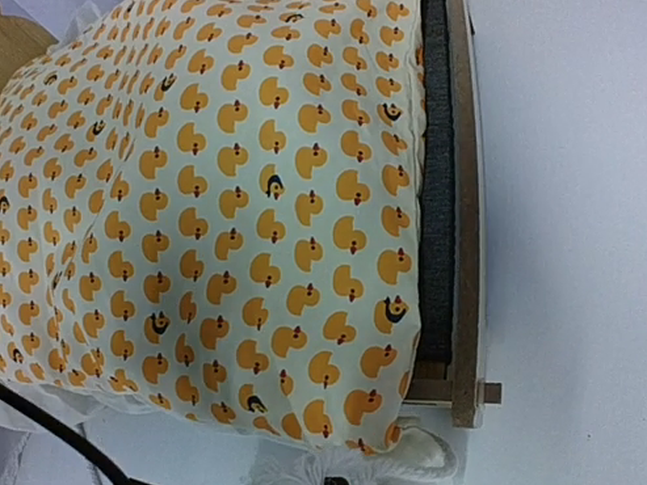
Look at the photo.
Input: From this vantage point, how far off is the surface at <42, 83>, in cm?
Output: About 29.9 cm.
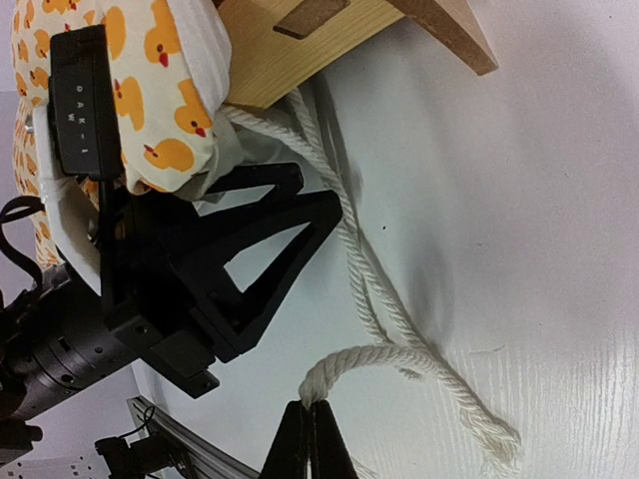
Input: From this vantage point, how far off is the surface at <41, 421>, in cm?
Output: About 48.2 cm.
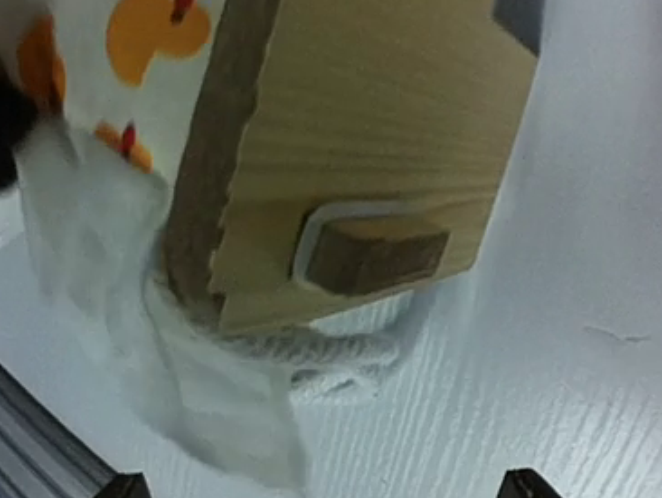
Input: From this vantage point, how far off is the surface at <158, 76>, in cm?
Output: About 8.6 cm.
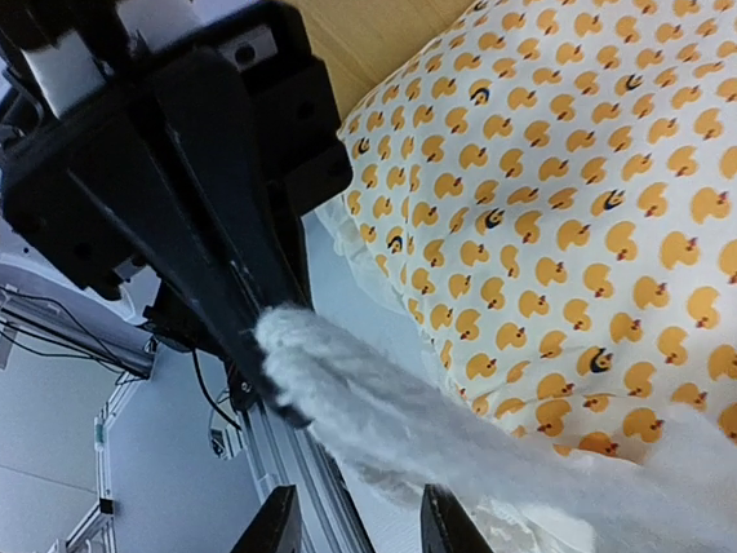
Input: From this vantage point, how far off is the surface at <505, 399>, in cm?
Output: About 19.7 cm.
